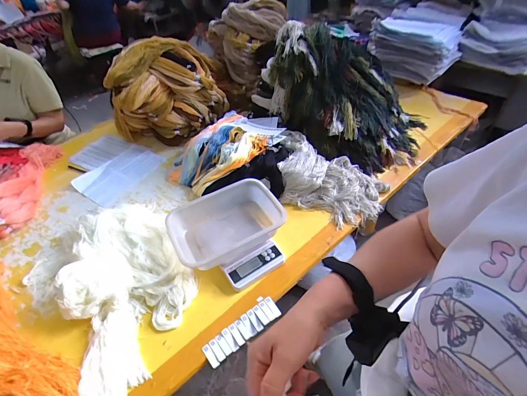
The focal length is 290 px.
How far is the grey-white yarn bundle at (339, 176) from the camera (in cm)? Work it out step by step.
Edge pixels: (279, 163), (382, 209)
True size ≈ 35.0 cm
Size in pixels = √((382 − 279)² + (209 − 163)²) = 113 px
Depth = focal length × true size / size in pixels = 290 × 35.0 / 113 = 89.8 cm
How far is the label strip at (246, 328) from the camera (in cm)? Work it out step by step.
Edge pixels: (206, 358), (274, 302)
True size ≈ 19.5 cm
Size in pixels = √((274 − 206)² + (358 − 302)²) = 88 px
Depth = focal length × true size / size in pixels = 290 × 19.5 / 88 = 64.3 cm
